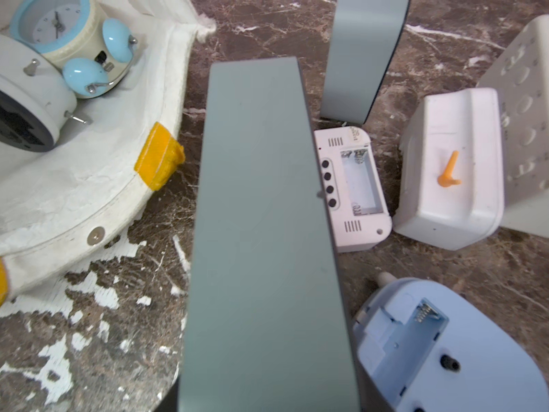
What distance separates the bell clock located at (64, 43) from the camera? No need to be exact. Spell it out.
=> twenty centimetres
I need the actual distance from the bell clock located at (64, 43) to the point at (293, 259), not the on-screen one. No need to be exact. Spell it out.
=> twenty-seven centimetres
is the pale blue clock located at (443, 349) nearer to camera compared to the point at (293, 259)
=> no
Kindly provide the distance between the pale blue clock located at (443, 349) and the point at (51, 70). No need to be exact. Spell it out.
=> thirty-five centimetres
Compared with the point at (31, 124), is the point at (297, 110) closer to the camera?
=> yes
